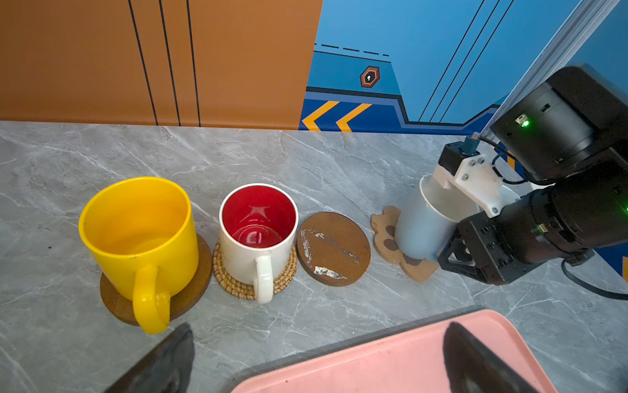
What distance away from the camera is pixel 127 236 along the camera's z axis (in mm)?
270

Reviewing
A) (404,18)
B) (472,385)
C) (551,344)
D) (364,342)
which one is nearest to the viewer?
(472,385)

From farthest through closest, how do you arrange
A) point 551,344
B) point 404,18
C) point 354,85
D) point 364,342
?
point 354,85 > point 404,18 > point 551,344 > point 364,342

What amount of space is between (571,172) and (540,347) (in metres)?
0.295

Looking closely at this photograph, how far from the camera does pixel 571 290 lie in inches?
17.00

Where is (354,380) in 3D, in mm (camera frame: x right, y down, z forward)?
(44, 183, 278)

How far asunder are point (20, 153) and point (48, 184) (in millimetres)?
76

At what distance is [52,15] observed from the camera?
34.6 centimetres

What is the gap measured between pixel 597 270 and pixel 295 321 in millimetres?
588

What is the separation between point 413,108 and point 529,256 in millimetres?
473

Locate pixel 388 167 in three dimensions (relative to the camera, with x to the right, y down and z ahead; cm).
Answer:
(15.7, -5.7, 53.6)

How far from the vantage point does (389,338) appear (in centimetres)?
30.1

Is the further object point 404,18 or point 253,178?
point 404,18

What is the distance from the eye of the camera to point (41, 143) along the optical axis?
38.2 cm

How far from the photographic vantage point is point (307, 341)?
295 millimetres

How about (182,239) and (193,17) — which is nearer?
(182,239)

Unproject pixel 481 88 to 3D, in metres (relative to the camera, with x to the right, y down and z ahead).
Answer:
(0.430, -0.259, 0.644)

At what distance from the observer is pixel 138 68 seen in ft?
1.367

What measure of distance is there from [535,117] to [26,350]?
0.466 m

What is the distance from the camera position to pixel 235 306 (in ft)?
0.989

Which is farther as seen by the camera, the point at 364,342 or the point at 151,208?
the point at 364,342

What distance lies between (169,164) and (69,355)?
248 mm

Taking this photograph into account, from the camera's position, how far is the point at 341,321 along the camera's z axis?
1.038ft
